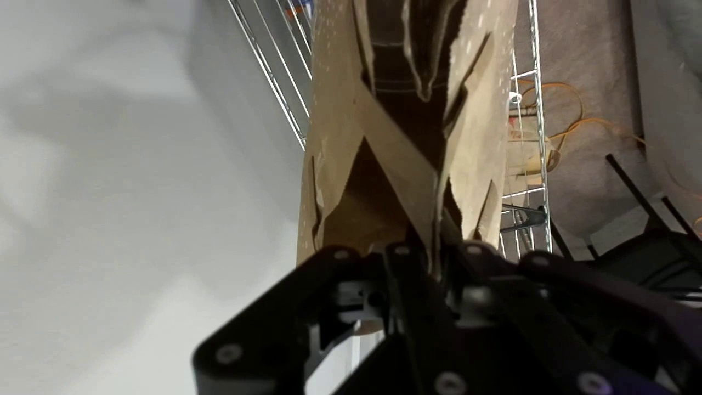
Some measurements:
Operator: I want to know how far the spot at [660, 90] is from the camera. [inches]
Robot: 53.6 in.
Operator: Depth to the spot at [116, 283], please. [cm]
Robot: 43.5 cm.
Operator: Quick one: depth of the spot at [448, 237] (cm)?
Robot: 14.1 cm.
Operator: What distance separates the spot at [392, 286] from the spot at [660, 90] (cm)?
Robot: 167.0 cm.
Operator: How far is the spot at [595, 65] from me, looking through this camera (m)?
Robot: 1.593 m.
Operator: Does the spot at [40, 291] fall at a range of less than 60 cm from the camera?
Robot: Yes.
